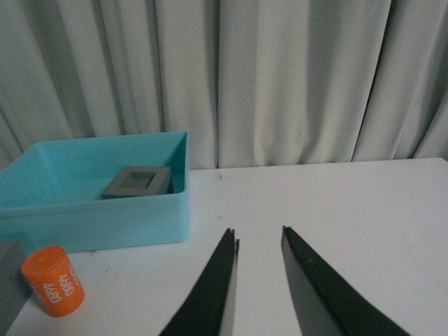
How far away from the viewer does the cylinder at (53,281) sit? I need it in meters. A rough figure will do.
0.32 meters

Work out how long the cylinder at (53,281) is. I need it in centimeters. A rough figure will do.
9 centimeters

